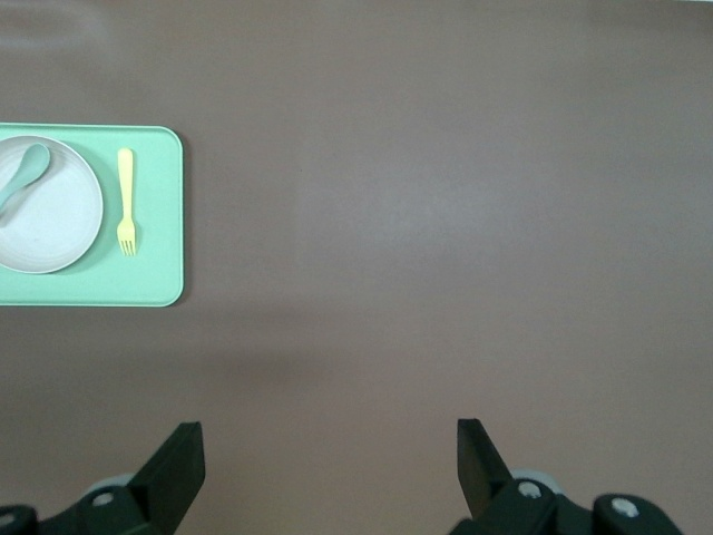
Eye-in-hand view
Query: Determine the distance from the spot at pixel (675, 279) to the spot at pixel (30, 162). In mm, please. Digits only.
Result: 984
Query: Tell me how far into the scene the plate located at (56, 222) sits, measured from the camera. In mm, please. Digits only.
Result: 632
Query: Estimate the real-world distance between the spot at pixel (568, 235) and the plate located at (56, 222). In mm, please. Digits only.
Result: 772
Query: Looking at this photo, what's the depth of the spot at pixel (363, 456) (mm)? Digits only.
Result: 669
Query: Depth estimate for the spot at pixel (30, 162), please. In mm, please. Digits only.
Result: 612
